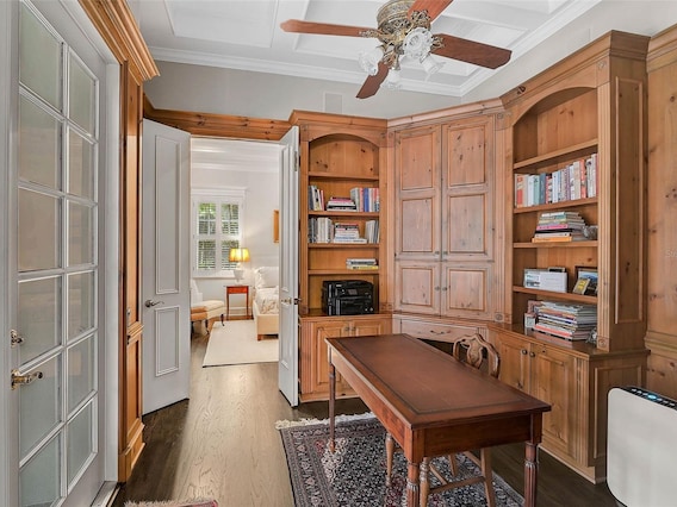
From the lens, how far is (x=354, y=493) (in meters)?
2.05

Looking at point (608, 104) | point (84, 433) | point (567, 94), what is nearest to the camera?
point (84, 433)

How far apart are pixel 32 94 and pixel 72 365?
118 cm

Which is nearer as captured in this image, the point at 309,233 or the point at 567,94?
the point at 567,94

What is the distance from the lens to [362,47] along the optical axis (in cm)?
345

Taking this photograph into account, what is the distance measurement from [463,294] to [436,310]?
0.89 feet

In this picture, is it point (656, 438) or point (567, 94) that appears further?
point (567, 94)

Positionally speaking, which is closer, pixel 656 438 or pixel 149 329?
pixel 656 438

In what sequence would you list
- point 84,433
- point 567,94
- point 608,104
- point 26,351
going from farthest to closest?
point 567,94, point 608,104, point 84,433, point 26,351

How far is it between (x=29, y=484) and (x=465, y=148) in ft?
11.4

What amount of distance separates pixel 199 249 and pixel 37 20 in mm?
6085

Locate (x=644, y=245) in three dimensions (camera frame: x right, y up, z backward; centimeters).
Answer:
(185, 5, -230)

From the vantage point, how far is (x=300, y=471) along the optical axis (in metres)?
2.25

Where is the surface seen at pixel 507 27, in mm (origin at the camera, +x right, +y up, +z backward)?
(1362, 1828, -3033)

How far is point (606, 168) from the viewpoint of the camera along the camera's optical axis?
226cm

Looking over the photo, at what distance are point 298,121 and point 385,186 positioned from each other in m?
1.01

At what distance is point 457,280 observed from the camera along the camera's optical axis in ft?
10.9

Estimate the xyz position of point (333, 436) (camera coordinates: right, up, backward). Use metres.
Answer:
(-0.04, -1.24, -2.51)

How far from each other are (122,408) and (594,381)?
109 inches

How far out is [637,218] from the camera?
2.29 m

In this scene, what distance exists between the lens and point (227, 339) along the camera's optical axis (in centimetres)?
545

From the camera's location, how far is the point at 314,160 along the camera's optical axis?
3740 millimetres

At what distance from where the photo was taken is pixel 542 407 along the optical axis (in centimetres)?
151
